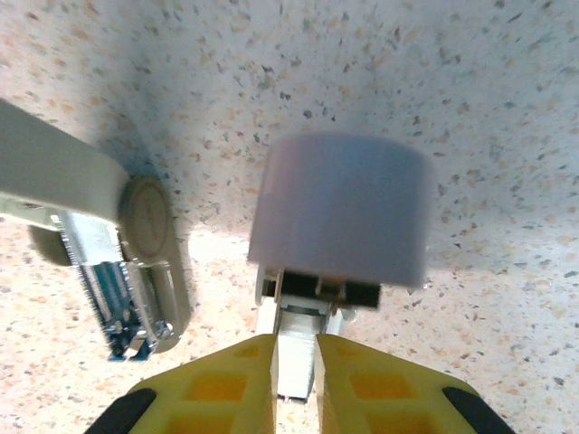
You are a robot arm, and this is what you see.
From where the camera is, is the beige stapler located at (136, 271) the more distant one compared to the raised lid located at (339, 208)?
Yes
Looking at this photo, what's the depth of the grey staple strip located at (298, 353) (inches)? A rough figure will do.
4 in
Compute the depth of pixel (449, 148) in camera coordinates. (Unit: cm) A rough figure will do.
10 cm
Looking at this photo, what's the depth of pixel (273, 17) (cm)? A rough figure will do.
9 cm
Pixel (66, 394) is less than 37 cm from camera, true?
Yes
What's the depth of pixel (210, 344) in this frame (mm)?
131 mm
